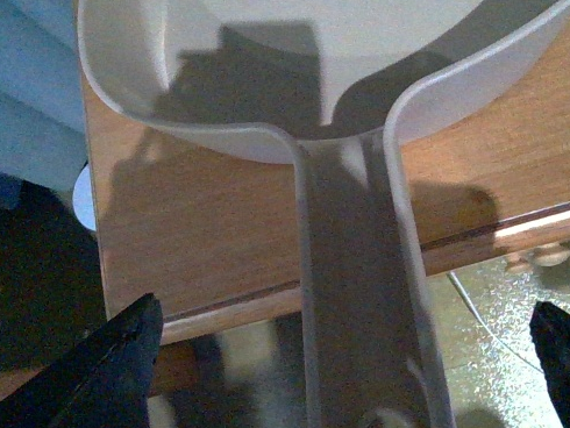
Q: Okay, how far behind the point at (204, 91) does the point at (256, 426) sit?
A: Approximately 49.2cm.
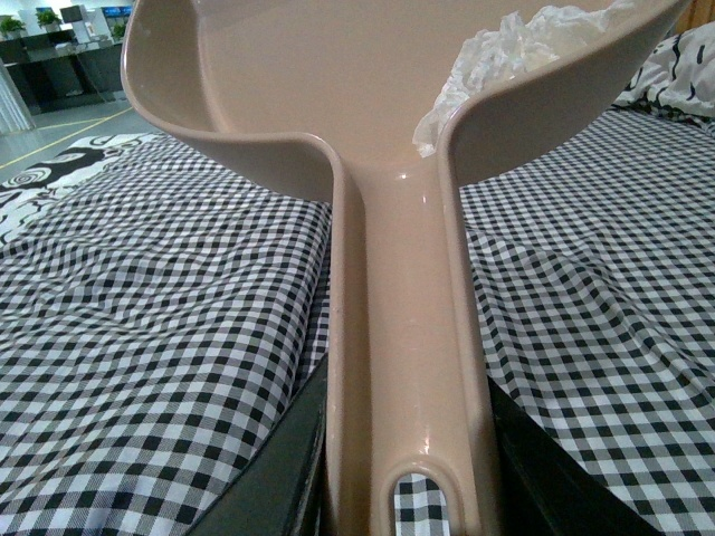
Q: Okay, how far behind the point at (693, 440) does the point at (311, 235) sit?
A: Approximately 26.9cm.
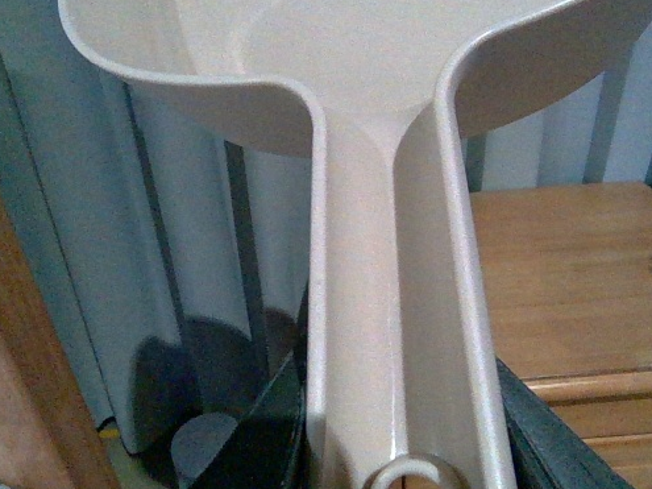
Q: Okay, how far behind the beige-pink dustpan near (389, 313) does the point at (621, 305) sit?
A: Approximately 45.2cm.
